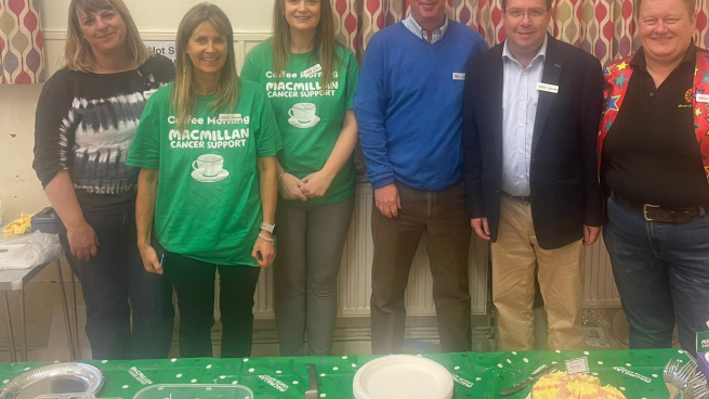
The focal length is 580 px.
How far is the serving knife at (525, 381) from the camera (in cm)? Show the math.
Edge pixels: (501, 395), (557, 363)
True size across the view: about 13.1 cm
Size in the image = sqrt((557 - 501)^2 + (395 - 363)^2) = 64 px
Depth = focal length * true size / size in the image = 580 * 13.1 / 64 = 118.7 cm
